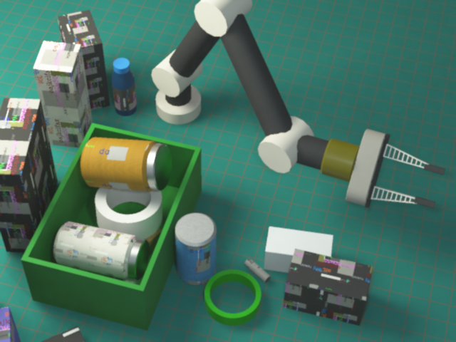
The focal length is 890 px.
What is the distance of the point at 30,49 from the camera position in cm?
185.0

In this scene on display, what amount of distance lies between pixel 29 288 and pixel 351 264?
52.2cm

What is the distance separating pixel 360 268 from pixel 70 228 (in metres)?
0.473

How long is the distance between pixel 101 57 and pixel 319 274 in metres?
0.584

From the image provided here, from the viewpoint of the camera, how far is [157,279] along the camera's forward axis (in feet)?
4.672

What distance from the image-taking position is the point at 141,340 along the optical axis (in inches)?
56.04

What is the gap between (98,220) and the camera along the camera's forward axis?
1499mm

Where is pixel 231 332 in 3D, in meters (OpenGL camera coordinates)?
(0.006, -0.261, -1.435)

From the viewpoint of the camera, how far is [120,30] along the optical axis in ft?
6.204

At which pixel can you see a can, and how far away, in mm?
[196, 248], 1402 mm

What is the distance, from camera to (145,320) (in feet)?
4.624

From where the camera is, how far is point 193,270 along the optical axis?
1.451 m

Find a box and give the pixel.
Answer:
(91,52)

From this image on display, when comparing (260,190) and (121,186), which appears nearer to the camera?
(121,186)

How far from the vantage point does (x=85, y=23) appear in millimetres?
1655

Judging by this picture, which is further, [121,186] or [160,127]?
[160,127]

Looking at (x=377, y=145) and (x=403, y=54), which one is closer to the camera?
(x=377, y=145)

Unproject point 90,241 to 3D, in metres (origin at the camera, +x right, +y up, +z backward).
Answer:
(-0.220, -0.114, -1.424)

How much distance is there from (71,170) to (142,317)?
0.278 meters
